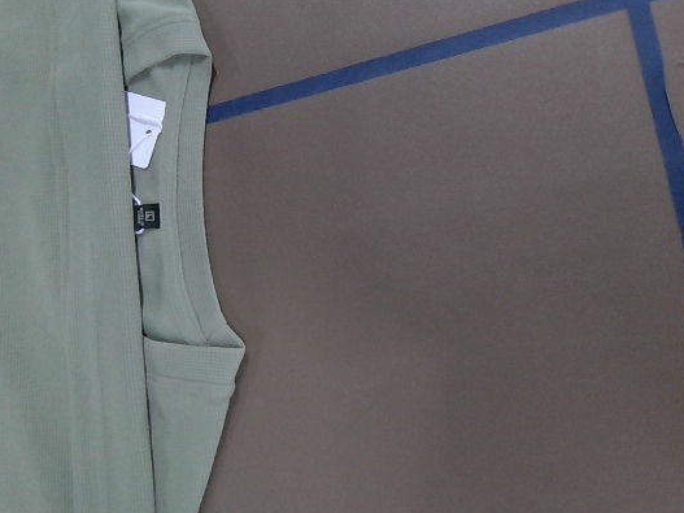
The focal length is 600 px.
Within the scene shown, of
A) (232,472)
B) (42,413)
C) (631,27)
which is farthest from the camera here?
(42,413)

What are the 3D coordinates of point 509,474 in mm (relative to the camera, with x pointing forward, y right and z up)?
(284, 79, -103)

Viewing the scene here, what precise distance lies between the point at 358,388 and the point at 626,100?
190 mm

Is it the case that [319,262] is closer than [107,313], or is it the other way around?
[319,262]

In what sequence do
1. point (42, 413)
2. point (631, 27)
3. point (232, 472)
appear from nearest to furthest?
point (631, 27)
point (232, 472)
point (42, 413)

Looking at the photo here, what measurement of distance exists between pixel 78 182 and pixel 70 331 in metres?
0.086

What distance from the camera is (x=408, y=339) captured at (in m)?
0.299

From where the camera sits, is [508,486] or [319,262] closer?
[508,486]

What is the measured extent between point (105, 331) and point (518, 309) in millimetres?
223

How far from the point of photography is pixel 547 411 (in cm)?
28.1

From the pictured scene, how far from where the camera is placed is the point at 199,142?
1.094 feet

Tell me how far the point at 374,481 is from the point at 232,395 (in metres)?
0.086

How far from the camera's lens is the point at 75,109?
13.80 inches

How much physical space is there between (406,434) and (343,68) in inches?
7.49

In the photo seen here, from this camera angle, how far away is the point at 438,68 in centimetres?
30.2

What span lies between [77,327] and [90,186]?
0.265ft

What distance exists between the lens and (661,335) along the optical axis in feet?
0.884

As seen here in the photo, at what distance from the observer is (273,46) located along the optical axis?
327 millimetres

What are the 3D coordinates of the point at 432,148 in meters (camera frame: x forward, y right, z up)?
(0.300, 0.046, 0.054)

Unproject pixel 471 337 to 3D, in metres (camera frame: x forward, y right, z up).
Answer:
(0.291, 0.063, -0.039)

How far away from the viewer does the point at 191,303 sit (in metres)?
0.329

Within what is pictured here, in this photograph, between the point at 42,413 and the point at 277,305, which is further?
the point at 42,413

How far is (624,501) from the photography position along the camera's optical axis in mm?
270
